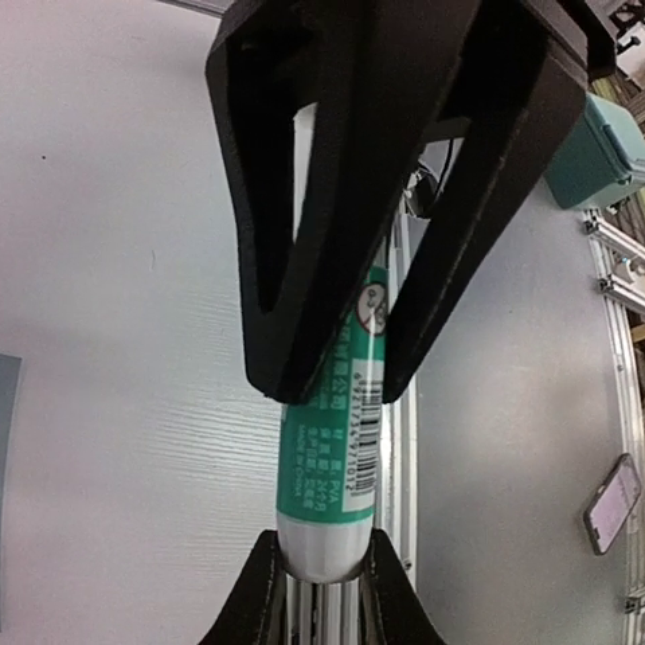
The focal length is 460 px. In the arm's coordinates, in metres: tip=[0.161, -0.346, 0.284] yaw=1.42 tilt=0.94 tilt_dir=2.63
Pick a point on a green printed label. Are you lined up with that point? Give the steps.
Green printed label: pixel (329, 436)
Spot straight below the gripper: (323, 550)
Error right in the image ≈ -0.011 m
Error up in the image ≈ 0.024 m
Image right, in the arm's axes = (cos(yaw), sin(yaw)) = (cos(1.42), sin(1.42)) = (0.150, 0.989)
Image up, in the arm's axes = (-sin(yaw), cos(yaw)) = (-0.989, 0.150)
Move = error right × image right + error up × image up = -0.011 × (0.150, 0.989) + 0.024 × (-0.989, 0.150) = (-0.025, -0.007) m
Target = tip + move = (0.161, -0.346) + (-0.025, -0.007) = (0.136, -0.353) m
Distance to move = √((-0.025)² + (-0.007)²) = 0.026 m
Lined up (within 0.02 m)? 0.026 ≥ 0.02, so no
